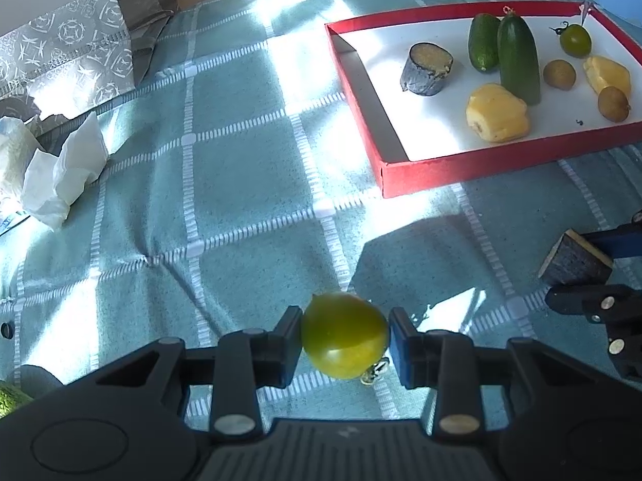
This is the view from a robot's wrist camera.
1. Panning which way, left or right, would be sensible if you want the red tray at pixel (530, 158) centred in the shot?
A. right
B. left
A.
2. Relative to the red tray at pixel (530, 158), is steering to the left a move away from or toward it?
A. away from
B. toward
A.
